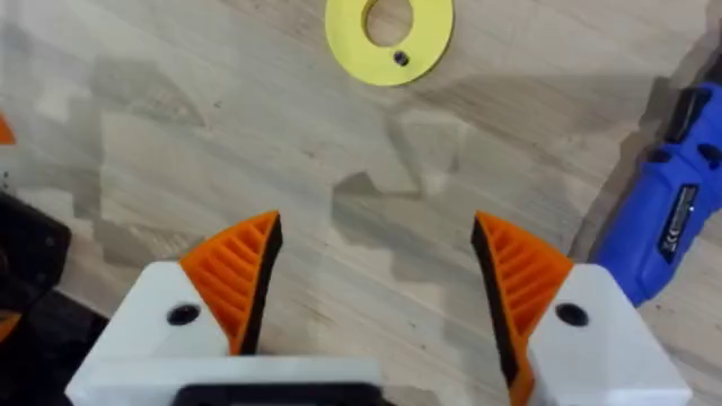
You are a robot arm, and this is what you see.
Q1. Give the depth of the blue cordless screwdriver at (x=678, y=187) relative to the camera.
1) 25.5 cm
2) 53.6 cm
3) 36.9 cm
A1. 1) 25.5 cm

